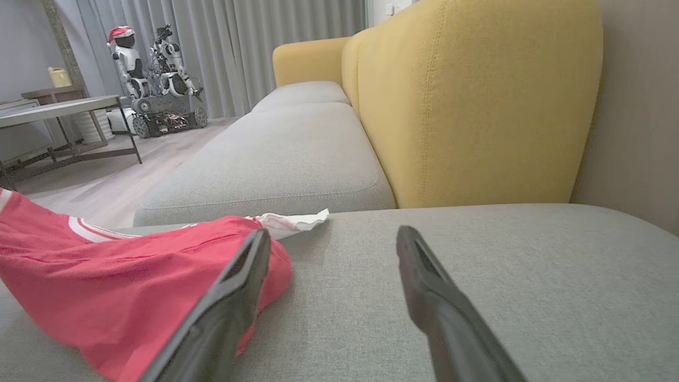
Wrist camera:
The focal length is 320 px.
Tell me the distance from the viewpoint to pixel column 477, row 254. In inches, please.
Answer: 13.0
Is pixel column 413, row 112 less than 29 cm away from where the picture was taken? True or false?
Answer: false
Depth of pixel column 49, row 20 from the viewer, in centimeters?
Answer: 273.3
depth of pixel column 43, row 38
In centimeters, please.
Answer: 272.6
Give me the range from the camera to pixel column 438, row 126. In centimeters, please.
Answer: 53.3
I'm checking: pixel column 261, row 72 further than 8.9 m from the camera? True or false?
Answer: false
